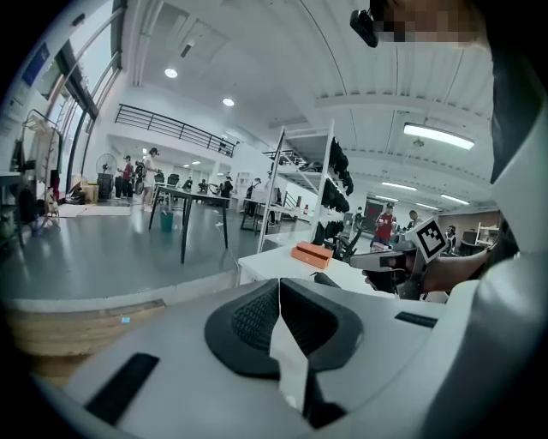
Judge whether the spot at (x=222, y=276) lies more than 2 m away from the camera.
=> No
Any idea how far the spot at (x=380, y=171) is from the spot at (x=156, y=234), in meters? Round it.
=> Best guess: 5.9 m.
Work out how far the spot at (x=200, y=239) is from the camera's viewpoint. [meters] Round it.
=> Around 1.9 m.
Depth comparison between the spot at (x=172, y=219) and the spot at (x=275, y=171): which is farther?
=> It's the spot at (x=172, y=219).
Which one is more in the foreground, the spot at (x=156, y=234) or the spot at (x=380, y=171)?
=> The spot at (x=156, y=234) is closer to the camera.
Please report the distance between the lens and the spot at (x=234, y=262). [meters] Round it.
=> It's 1.5 m away.
